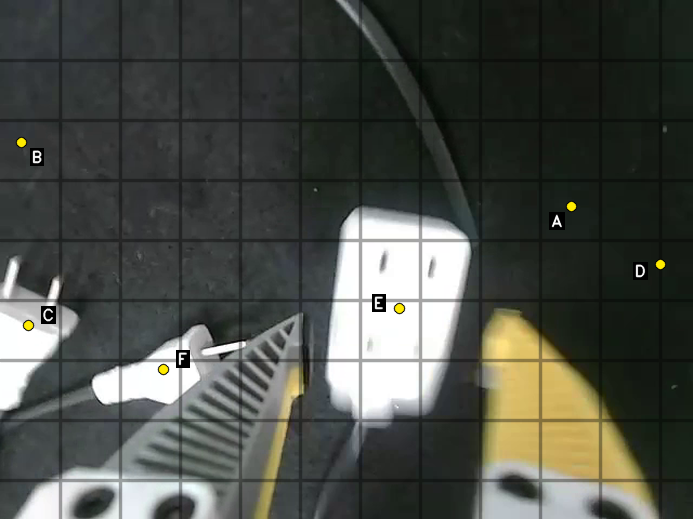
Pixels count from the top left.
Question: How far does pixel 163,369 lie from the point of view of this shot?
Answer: ~0.148 m

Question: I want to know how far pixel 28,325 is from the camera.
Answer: ~0.143 m

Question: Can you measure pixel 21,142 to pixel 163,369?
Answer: ~0.074 m

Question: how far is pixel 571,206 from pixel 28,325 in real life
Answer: ~0.158 m

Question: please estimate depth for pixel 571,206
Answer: ~0.136 m

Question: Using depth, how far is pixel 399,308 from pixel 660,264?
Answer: ~0.075 m

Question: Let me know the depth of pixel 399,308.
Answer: ~0.137 m

